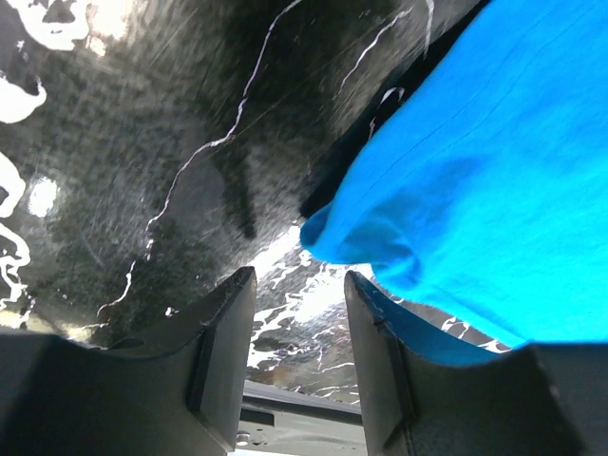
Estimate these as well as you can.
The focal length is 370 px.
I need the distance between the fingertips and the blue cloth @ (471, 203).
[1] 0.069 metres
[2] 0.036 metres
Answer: 1
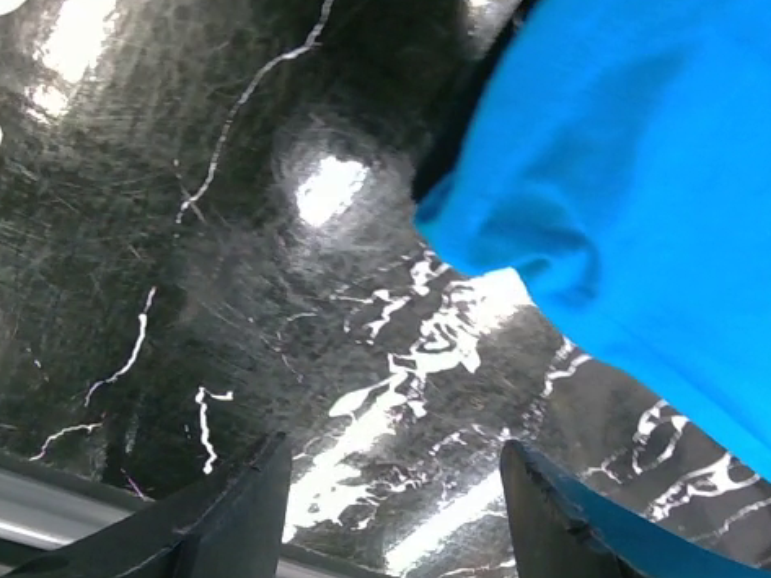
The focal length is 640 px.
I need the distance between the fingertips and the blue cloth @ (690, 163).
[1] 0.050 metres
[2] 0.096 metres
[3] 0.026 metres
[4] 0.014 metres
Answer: 2
